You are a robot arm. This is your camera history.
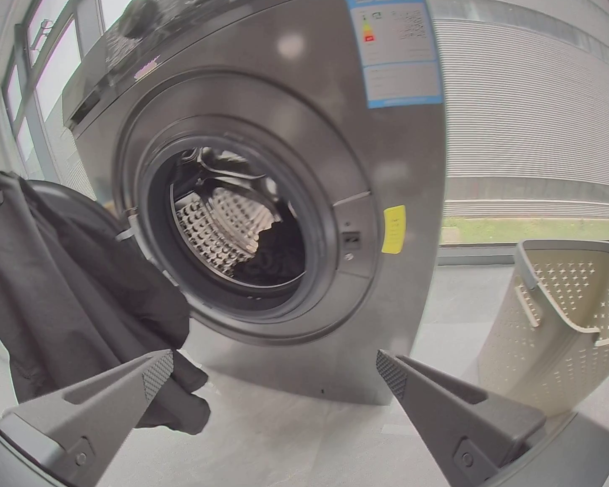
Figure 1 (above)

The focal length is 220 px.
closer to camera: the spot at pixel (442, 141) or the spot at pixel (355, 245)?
spot at pixel (442, 141)
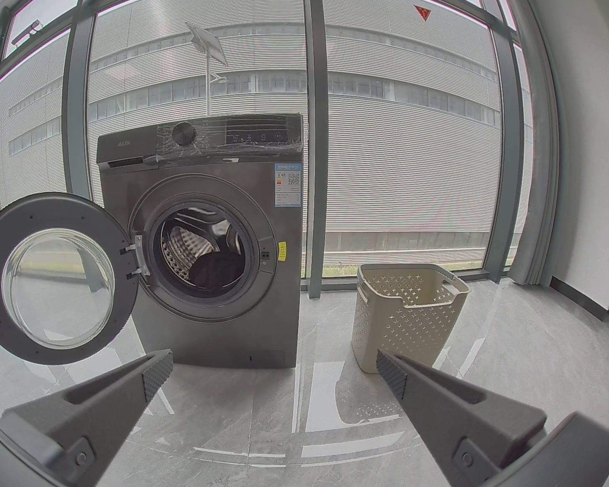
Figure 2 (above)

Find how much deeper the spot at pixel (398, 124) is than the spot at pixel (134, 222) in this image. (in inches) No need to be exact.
23
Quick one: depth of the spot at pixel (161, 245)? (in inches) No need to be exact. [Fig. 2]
22
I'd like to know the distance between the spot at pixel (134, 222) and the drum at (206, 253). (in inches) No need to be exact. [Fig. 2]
9
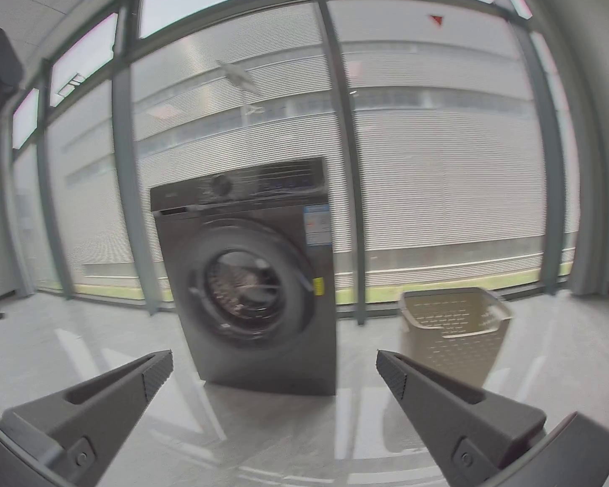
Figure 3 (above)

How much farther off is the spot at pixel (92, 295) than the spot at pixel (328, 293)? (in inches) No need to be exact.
37
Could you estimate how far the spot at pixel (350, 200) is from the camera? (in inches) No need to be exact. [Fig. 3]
42
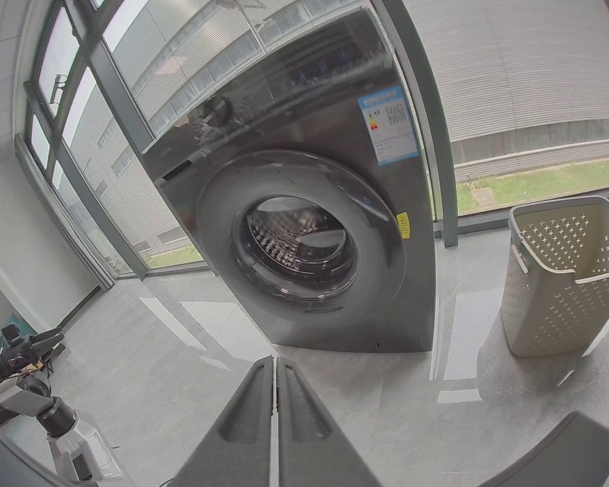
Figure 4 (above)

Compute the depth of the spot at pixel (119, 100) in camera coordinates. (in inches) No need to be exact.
35
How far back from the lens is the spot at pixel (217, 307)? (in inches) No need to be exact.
47
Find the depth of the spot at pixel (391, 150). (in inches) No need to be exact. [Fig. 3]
42
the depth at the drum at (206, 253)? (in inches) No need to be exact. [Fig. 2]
25
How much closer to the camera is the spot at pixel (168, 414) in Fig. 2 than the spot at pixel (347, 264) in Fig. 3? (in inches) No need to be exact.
29
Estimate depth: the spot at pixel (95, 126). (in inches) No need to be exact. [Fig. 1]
9
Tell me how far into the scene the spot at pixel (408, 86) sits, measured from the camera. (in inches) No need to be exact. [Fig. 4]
25
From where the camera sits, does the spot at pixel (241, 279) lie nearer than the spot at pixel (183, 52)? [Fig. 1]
No
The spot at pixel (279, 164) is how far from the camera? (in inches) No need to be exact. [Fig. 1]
9
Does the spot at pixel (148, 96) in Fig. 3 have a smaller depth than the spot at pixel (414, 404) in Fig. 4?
No
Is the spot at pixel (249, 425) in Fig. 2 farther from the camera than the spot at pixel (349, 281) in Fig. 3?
No
